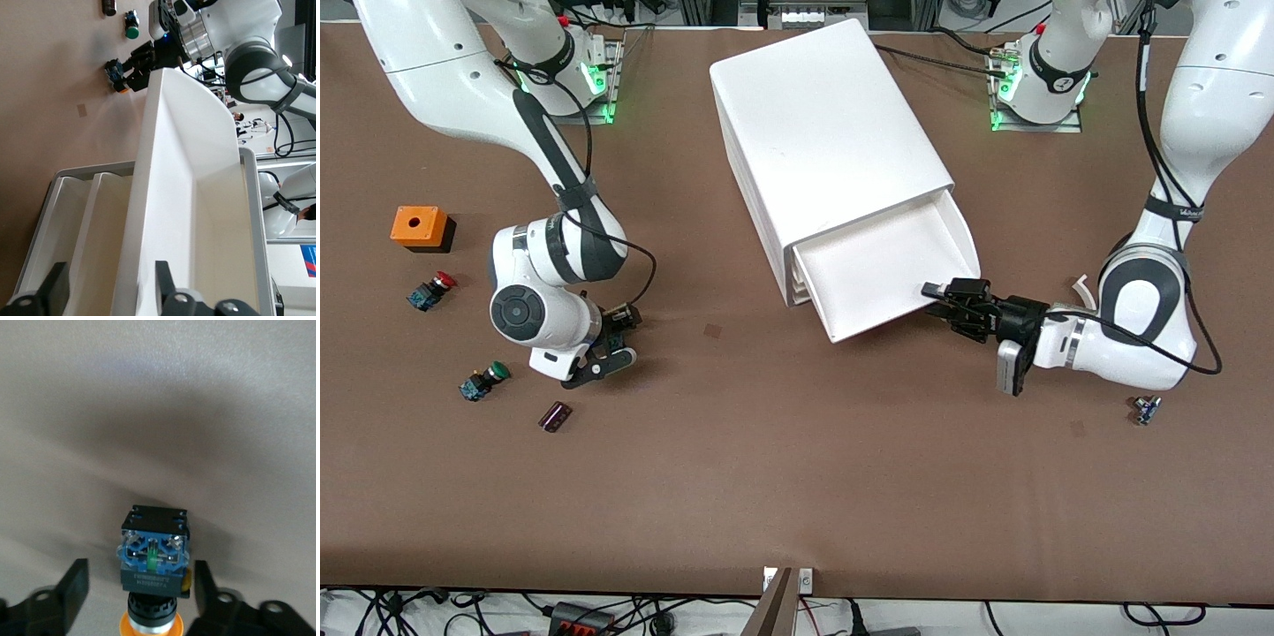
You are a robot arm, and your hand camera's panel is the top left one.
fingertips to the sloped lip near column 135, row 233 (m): 0.031
